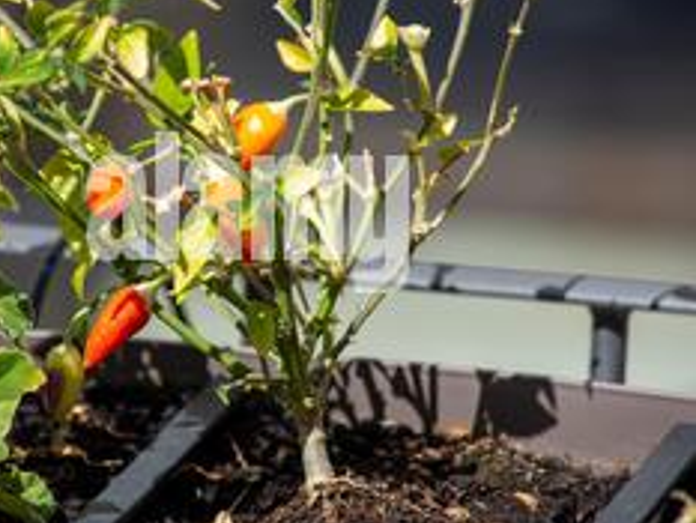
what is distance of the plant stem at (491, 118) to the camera Approx. 1.28 m
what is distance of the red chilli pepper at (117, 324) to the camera Approx. 1.29 m
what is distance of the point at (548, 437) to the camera Approx. 1.38 m
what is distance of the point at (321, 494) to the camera Approx. 1.29 m
